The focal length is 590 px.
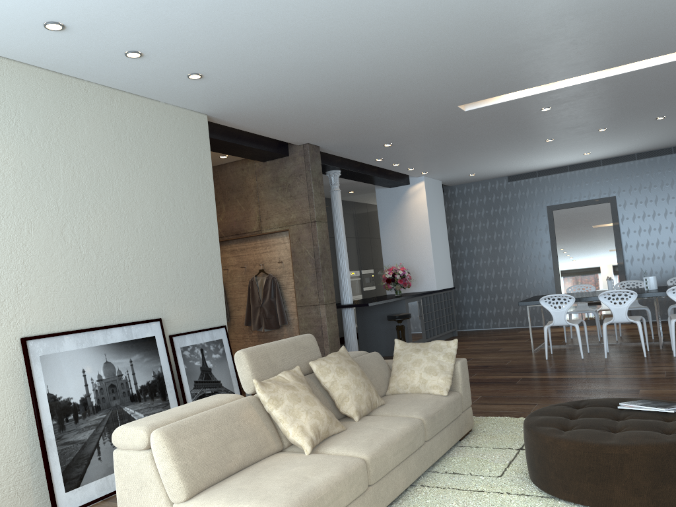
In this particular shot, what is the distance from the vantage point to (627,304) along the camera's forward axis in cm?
707

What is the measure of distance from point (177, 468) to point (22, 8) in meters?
2.66

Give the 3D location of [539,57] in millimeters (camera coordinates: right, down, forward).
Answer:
(1705, -1666, 4966)

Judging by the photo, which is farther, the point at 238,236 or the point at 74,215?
the point at 238,236

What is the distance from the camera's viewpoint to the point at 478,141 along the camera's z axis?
8082 millimetres

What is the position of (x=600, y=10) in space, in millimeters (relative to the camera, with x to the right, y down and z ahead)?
(1856, -1720, 4140)

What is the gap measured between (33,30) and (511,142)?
21.2 feet

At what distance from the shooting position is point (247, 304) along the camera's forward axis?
25.1 ft

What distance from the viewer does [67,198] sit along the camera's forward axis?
165 inches

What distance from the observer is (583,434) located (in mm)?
3047

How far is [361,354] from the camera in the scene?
4.69 m

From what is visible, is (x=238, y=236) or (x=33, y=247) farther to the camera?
(x=238, y=236)

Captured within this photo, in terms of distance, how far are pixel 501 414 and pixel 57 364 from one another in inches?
139

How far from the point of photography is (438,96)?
577 centimetres

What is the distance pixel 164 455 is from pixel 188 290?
101 inches

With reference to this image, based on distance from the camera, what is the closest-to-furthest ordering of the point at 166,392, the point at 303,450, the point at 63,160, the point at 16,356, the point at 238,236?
the point at 303,450 < the point at 16,356 < the point at 63,160 < the point at 166,392 < the point at 238,236

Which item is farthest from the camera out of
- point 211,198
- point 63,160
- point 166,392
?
point 211,198

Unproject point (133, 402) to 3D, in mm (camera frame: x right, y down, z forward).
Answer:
(-1516, 1101, 4331)

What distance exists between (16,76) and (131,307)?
182 cm

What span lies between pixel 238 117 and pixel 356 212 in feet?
24.1

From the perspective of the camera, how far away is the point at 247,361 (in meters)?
3.42

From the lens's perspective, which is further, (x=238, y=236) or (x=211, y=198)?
(x=238, y=236)

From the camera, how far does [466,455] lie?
13.0 ft
